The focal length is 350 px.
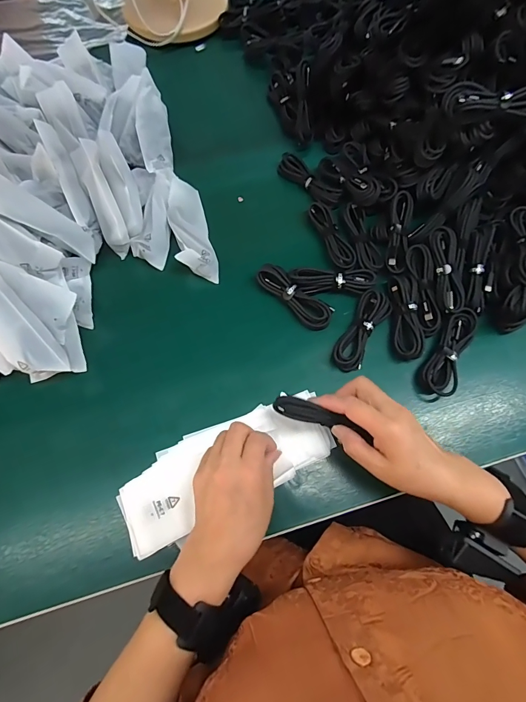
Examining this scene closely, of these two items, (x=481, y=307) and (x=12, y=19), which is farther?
(x=12, y=19)

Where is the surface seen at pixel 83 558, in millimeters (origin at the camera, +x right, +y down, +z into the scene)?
(-183, 212, 361)

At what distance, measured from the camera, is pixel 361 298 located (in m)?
0.453

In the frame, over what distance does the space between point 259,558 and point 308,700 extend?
0.219 meters

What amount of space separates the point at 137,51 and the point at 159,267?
0.426 meters

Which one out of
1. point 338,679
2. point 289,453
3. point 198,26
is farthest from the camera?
point 198,26

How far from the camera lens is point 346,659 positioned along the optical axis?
0.209 m

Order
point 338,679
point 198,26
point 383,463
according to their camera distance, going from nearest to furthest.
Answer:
point 338,679 → point 383,463 → point 198,26

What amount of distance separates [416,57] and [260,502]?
54.6 cm

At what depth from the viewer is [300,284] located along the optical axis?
1.496 feet

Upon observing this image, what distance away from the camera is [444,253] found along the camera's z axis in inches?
17.32

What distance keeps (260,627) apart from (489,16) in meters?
0.676

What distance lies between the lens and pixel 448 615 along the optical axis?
233mm

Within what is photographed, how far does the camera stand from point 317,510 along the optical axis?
0.382 m

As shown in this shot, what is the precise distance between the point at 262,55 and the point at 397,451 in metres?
0.701

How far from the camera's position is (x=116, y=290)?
46.7 centimetres

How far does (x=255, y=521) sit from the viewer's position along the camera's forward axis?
311 millimetres

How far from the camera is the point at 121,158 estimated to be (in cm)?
49.6

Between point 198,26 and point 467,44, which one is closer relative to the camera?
point 467,44

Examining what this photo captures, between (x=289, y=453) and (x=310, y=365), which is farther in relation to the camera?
(x=310, y=365)

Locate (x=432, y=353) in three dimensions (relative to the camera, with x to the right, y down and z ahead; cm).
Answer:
(20.5, 0.3, 42.8)

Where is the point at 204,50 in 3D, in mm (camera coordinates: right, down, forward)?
(-106, -544, 641)

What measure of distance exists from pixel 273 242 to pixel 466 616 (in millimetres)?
441
